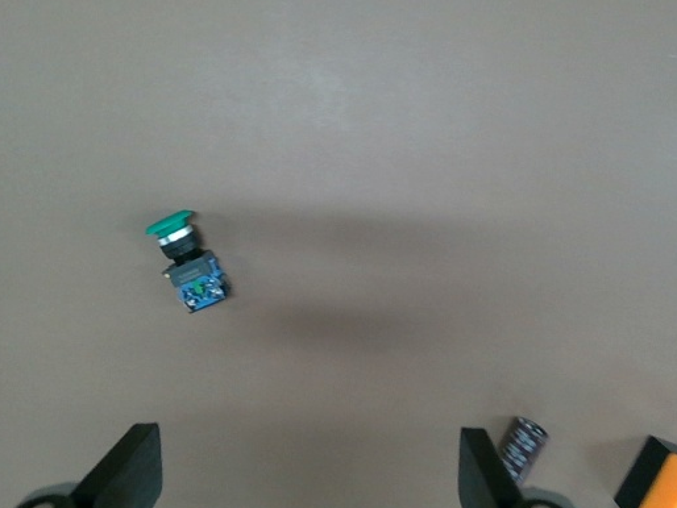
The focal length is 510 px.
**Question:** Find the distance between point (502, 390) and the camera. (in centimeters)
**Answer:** Approximately 46.3 cm.

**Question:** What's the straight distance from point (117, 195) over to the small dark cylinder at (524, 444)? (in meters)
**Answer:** ~0.412 m

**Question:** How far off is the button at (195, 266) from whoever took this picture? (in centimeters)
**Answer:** Somewhere near 40.5 cm.

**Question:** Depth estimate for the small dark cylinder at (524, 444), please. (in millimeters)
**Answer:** Roughly 449 mm.

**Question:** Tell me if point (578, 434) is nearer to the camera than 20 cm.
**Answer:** No.

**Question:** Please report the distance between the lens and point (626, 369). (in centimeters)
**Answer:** I'd estimate 46.2 cm.

